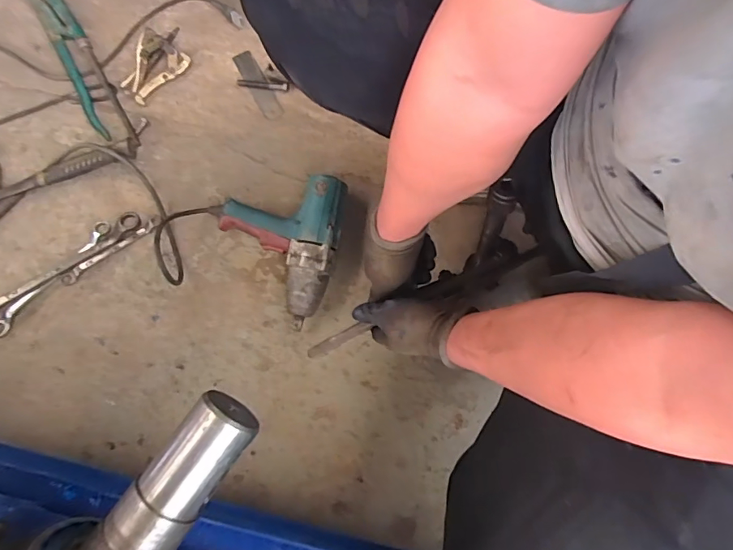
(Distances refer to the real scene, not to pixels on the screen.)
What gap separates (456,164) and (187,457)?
11.02 inches

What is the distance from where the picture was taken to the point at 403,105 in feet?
1.139

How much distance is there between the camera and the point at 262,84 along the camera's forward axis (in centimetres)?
85.5

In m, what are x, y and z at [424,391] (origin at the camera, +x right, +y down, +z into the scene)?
(0.096, 0.189, 0.766)

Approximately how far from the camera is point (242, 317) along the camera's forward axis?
0.802 m

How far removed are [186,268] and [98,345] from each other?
0.187 metres

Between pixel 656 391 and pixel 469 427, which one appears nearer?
pixel 656 391

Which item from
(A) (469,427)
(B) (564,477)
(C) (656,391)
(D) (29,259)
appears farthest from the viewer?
(D) (29,259)

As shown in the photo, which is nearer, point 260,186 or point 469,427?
point 469,427

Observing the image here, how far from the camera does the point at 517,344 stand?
15.60 inches

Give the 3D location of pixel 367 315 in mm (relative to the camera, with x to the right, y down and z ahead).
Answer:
(3, 50, 576)

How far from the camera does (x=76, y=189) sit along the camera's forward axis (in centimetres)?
84.2

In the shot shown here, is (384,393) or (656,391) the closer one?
(656,391)

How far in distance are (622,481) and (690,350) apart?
151 millimetres

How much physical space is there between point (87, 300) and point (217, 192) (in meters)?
0.280

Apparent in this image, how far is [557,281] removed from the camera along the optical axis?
0.419 metres

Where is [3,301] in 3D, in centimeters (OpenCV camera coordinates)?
(-59.3, 4.1, 79.3)

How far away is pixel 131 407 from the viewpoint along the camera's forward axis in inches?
31.32

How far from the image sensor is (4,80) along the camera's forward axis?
2.893 ft

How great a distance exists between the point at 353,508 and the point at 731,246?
66.0 cm

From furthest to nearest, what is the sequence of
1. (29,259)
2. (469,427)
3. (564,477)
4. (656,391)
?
(29,259) → (469,427) → (564,477) → (656,391)

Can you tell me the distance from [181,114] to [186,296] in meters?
0.336

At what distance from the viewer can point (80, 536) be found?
0.320 m
